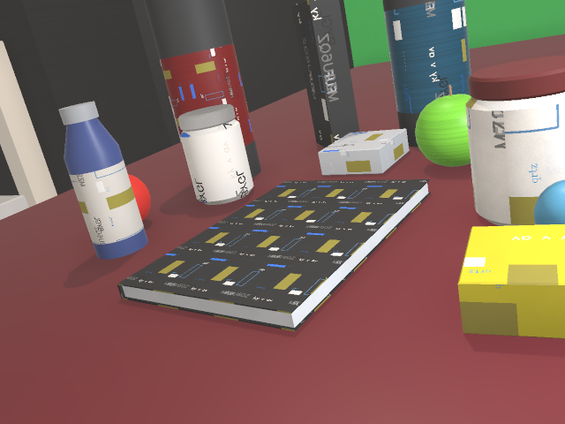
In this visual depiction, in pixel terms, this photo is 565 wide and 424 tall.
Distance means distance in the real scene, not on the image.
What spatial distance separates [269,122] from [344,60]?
1.234ft

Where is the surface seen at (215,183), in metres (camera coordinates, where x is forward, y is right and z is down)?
(0.558, -0.069, -0.030)

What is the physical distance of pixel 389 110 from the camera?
0.877 m

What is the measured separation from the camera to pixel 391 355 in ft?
0.876

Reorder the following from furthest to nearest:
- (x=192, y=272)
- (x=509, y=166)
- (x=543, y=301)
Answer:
(x=192, y=272), (x=509, y=166), (x=543, y=301)

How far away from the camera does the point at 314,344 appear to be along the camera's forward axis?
11.39 inches

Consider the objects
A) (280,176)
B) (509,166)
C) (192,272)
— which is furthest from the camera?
(280,176)

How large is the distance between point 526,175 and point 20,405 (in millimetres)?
332

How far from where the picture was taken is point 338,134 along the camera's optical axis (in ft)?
2.209

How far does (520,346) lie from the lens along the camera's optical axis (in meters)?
0.253

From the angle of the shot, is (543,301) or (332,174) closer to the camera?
(543,301)

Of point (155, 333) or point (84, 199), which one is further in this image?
point (84, 199)

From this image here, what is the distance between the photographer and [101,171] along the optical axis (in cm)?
45.7

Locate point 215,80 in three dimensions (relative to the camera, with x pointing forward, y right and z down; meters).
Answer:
(0.602, -0.075, -0.147)

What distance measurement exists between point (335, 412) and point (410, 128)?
0.451 metres

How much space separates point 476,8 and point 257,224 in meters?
1.281

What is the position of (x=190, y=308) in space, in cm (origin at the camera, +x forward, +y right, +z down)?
(35.6, -6.1, 6.4)

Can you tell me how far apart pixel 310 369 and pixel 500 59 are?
3.617 ft

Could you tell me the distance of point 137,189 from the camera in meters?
0.536

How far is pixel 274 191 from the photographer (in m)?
0.532

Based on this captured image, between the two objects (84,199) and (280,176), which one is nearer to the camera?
(84,199)

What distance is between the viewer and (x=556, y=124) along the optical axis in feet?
1.093
